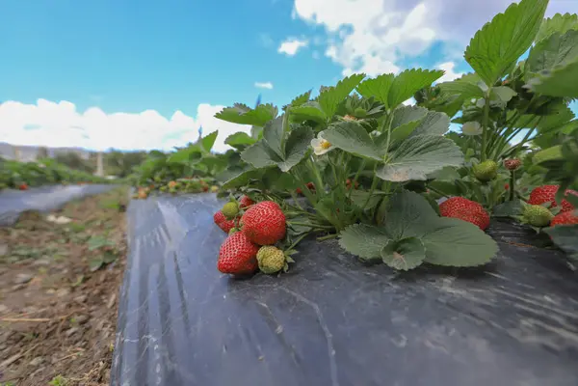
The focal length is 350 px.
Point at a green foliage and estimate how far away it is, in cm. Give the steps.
Location: (419, 237)
Edge pixels: (342, 232), (496, 245)
Span in pixels = √((496 - 342)² + (245 - 232)²) = 155 px
Physical span ≈ 11.6 cm
Depth = focal length · physical span / span in pixels = 350 · 11.6 / 155 = 26.2 cm
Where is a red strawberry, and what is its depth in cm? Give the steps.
Location: (465, 211)
Edge pixels: (441, 203), (488, 219)
Span in pixels = √((488 - 441)² + (219 - 203)²) = 50 px
Physical span ≈ 4.4 cm
Depth = focal length · physical span / span in pixels = 350 · 4.4 / 50 = 30.8 cm
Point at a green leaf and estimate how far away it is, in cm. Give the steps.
Location: (420, 158)
Edge pixels: (377, 173), (458, 147)
Span in pixels = √((458 - 377)² + (173 - 147)²) = 85 px
Physical span ≈ 5.8 cm
Depth = focal length · physical span / span in pixels = 350 · 5.8 / 85 = 23.9 cm
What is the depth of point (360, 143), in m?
0.253
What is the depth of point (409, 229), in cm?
27.1
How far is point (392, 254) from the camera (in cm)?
25.9
